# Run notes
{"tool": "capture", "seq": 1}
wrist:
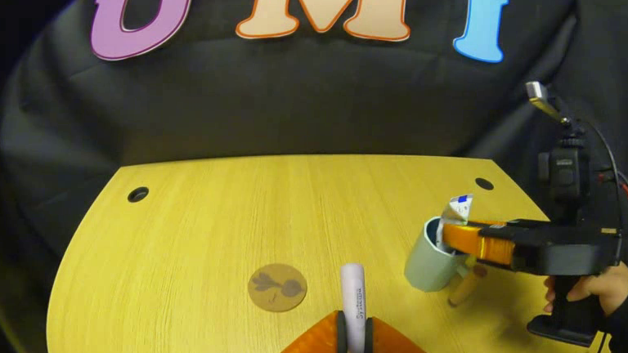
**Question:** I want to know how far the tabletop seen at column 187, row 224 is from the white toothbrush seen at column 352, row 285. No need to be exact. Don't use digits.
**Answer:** fifteen inches

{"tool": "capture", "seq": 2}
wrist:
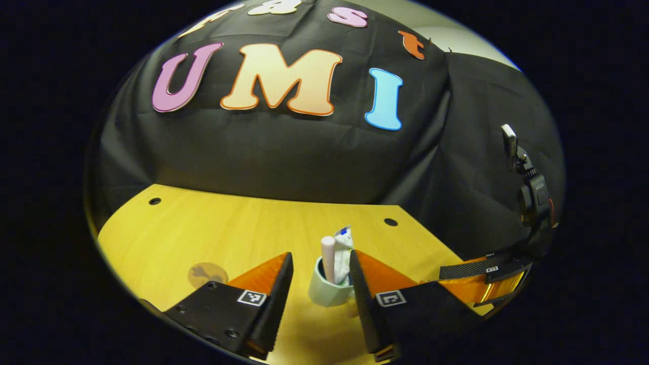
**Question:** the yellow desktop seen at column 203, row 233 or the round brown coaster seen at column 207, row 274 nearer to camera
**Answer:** the round brown coaster

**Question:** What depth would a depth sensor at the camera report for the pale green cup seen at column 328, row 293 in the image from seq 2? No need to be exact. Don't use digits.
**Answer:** six inches

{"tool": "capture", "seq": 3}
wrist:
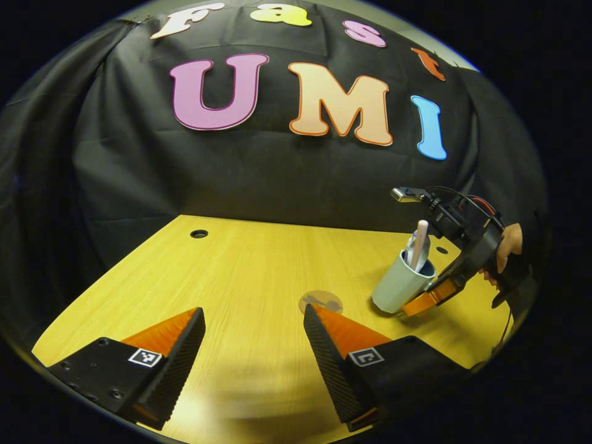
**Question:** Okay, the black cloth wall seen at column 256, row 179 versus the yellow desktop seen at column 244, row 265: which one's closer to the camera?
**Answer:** the yellow desktop

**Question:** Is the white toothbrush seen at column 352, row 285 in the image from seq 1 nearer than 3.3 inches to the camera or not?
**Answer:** nope

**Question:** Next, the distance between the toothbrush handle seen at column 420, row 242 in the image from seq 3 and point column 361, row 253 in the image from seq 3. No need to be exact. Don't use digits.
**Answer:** eleven inches

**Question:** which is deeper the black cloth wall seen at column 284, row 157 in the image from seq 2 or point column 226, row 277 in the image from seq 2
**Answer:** the black cloth wall seen at column 284, row 157 in the image from seq 2

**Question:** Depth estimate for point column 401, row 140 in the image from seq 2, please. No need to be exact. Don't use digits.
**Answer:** twenty-three inches

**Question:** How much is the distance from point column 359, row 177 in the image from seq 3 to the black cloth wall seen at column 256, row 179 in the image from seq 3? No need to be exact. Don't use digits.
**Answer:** thirteen inches

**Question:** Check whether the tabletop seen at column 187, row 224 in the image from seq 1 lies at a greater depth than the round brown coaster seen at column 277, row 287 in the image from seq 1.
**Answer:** yep

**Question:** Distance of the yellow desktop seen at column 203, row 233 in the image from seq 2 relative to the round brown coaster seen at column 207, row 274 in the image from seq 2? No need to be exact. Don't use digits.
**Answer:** five inches

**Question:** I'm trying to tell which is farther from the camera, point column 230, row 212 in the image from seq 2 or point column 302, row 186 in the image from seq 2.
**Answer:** point column 302, row 186 in the image from seq 2

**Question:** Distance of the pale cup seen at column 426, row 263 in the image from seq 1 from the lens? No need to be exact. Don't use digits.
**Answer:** eleven inches

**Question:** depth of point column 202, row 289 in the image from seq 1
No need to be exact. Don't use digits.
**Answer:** twelve inches

